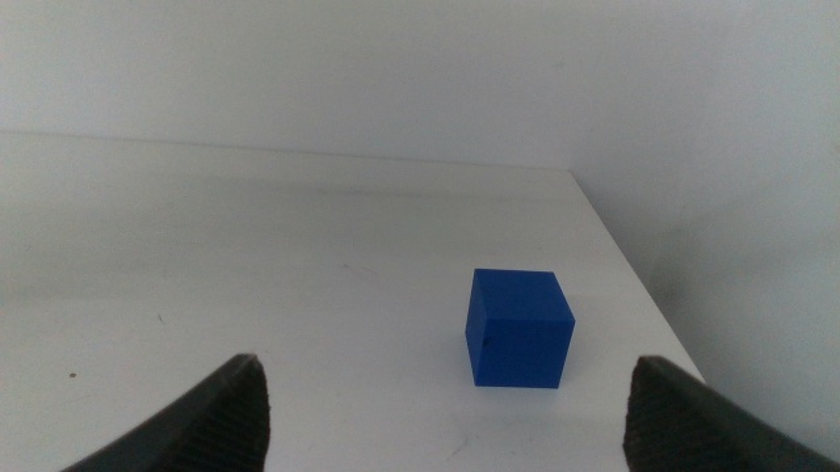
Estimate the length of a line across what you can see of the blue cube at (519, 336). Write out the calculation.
Real size: about 6.9 cm
Edge pixels: (517, 387), (522, 271)
Size in the image = sqrt((522 - 517)^2 + (387 - 271)^2) = 116 px
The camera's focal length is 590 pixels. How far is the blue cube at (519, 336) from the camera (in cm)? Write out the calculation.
Distance from the camera = focal length * real size / size in the image = 590 * 6.9 / 116 = 35.1 cm
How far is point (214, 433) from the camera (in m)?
0.091
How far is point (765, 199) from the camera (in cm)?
51.9
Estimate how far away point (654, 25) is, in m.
0.582
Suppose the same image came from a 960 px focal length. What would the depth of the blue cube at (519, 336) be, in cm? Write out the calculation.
Distance from the camera = focal length * real size / size in the image = 960 * 6.9 / 116 = 57.1 cm
